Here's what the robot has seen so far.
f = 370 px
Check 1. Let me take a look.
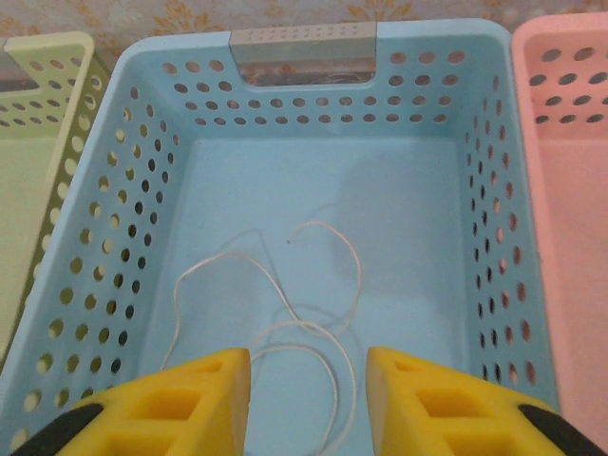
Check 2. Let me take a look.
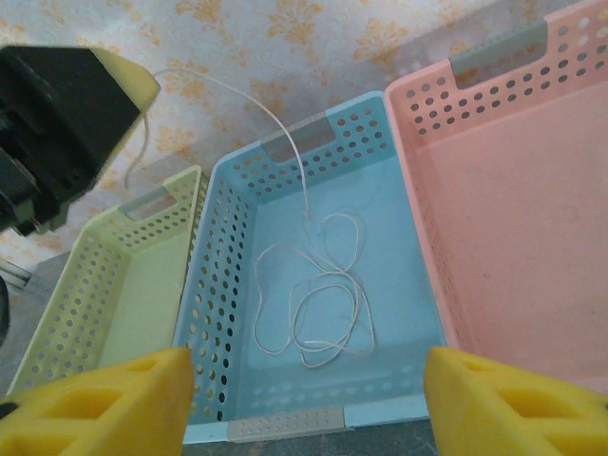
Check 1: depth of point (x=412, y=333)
Seen from the camera, point (x=412, y=333) lies at a depth of 20.8 centimetres.

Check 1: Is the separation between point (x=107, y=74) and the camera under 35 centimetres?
Yes.

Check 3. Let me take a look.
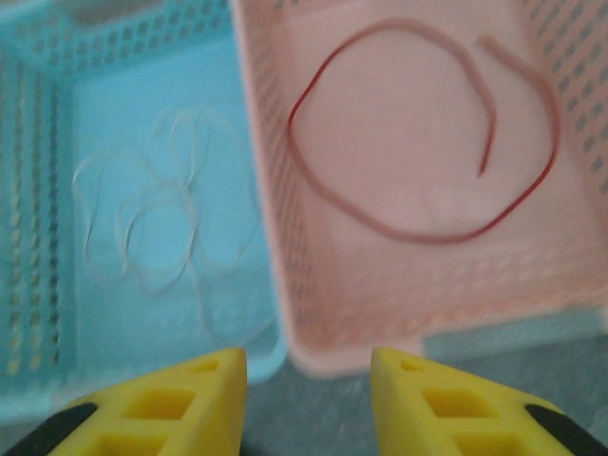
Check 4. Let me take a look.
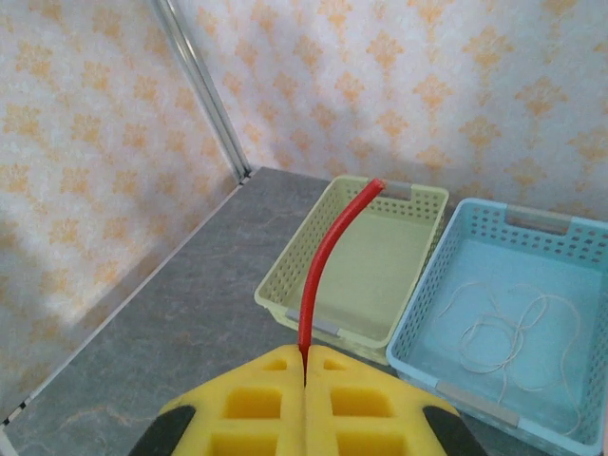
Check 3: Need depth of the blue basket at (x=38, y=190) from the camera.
The distance from the camera to the blue basket at (x=38, y=190) is 30.2 centimetres.

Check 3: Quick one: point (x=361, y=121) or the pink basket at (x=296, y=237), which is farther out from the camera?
Between the pink basket at (x=296, y=237) and point (x=361, y=121), the more distant from the lens is point (x=361, y=121).

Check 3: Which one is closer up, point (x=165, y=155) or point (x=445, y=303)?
For point (x=165, y=155) versus point (x=445, y=303), closer to the camera is point (x=445, y=303).

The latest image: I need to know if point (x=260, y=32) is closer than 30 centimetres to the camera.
No.

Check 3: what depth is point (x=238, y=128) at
The camera sees point (x=238, y=128) at a depth of 31.4 centimetres.

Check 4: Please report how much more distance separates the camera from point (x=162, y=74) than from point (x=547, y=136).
From the viewpoint, point (x=162, y=74) is farther than point (x=547, y=136) by approximately 24.2 centimetres.

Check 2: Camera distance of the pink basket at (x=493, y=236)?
The depth at the pink basket at (x=493, y=236) is 30.8 centimetres.

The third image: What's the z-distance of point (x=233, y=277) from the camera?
The range from the camera to point (x=233, y=277) is 28.7 centimetres.

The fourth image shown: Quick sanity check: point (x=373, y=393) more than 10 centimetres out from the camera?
No.

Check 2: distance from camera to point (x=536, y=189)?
Measured from the camera, point (x=536, y=189) is 31.4 centimetres away.

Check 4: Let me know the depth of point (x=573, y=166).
From the lens, point (x=573, y=166) is about 51.2 centimetres away.

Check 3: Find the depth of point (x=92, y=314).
The photo places point (x=92, y=314) at a depth of 30.5 centimetres.

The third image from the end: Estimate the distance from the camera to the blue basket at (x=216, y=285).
The distance from the camera to the blue basket at (x=216, y=285) is 36.4 centimetres.

